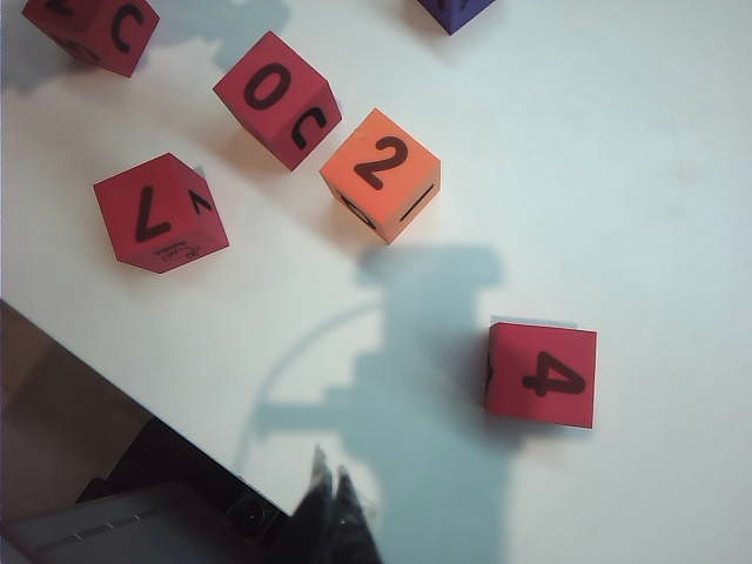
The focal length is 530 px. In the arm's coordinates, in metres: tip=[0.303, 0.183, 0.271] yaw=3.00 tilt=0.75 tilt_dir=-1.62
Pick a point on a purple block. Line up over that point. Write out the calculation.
Purple block: pixel (450, 22)
Going straight down, the gripper lands at: (405, 418)
Error right in the image: about 0.029 m
Error up in the image: about 0.254 m
Image right, in the arm's axes = (cos(yaw), sin(yaw)) = (cos(3.00), sin(3.00)) = (-0.990, 0.141)
Image up, in the arm's axes = (-sin(yaw), cos(yaw)) = (-0.141, -0.990)
Move = error right * image right + error up * image up = 0.029 * (-0.990, 0.141) + 0.254 * (-0.141, -0.990) = (-0.065, -0.247) m
Goal = tip + move = (0.303, 0.183) + (-0.065, -0.247) = (0.238, -0.064) m
Distance to move = sqrt((-0.065)^2 + (-0.247)^2) = 0.255 m
Lined up before the move (within 0.02 m)? 0.255 >= 0.02, so no
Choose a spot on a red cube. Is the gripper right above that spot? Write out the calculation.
Red cube: pixel (542, 367)
Going straight down, the gripper lands at: (405, 418)
Error right in the image: about 0.075 m
Error up in the image: about 0.030 m
Image right, in the arm's axes = (cos(yaw), sin(yaw)) = (cos(3.00), sin(3.00)) = (-0.990, 0.141)
Image up, in the arm's axes = (-sin(yaw), cos(yaw)) = (-0.141, -0.990)
Move = error right * image right + error up * image up = 0.075 * (-0.990, 0.141) + 0.030 * (-0.141, -0.990) = (-0.078, -0.019) m
Goal = tip + move = (0.303, 0.183) + (-0.078, -0.019) = (0.225, 0.164) m
Distance to move = sqrt((-0.078)^2 + (-0.019)^2) = 0.080 m
Lined up (within 0.02 m)? 0.080 >= 0.02, so no
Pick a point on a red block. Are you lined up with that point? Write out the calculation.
Red block: pixel (158, 208)
Going straight down, the gripper lands at: (405, 418)
Error right in the image: about -0.142 m
Error up in the image: about 0.118 m
Image right, in the arm's axes = (cos(yaw), sin(yaw)) = (cos(3.00), sin(3.00)) = (-0.990, 0.141)
Image up, in the arm's axes = (-sin(yaw), cos(yaw)) = (-0.141, -0.990)
Move = error right * image right + error up * image up = -0.142 * (-0.990, 0.141) + 0.118 * (-0.141, -0.990) = (0.124, -0.137) m
Goal = tip + move = (0.303, 0.183) + (0.124, -0.137) = (0.427, 0.046) m
Distance to move = sqrt(0.124^2 + (-0.137)^2) = 0.185 m
Lined up (within 0.02 m)? 0.185 >= 0.02, so no
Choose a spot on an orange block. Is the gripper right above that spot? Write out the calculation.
Orange block: pixel (382, 173)
Going straight down, the gripper lands at: (405, 418)
Error right in the image: about -0.012 m
Error up in the image: about 0.138 m
Image right, in the arm's axes = (cos(yaw), sin(yaw)) = (cos(3.00), sin(3.00)) = (-0.990, 0.141)
Image up, in the arm's axes = (-sin(yaw), cos(yaw)) = (-0.141, -0.990)
Move = error right * image right + error up * image up = -0.012 * (-0.990, 0.141) + 0.138 * (-0.141, -0.990) = (-0.008, -0.138) m
Goal = tip + move = (0.303, 0.183) + (-0.008, -0.138) = (0.295, 0.045) m
Distance to move = sqrt((-0.008)^2 + (-0.138)^2) = 0.138 m
Lined up (within 0.02 m)? 0.138 >= 0.02, so no
